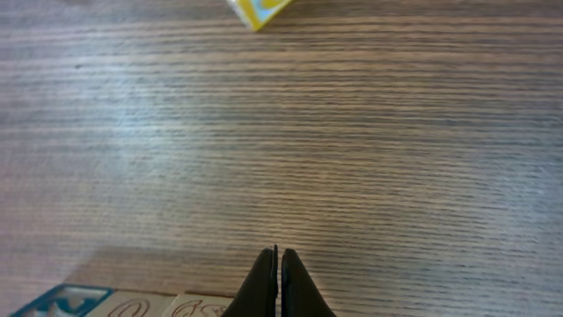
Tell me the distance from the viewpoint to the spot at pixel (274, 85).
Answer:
approx. 112 mm
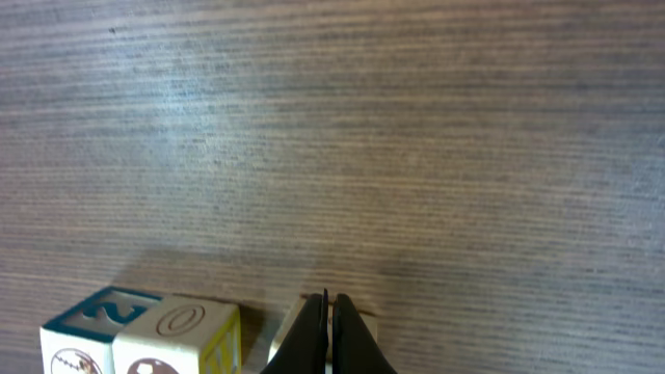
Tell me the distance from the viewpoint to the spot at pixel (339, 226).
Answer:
approx. 116 mm
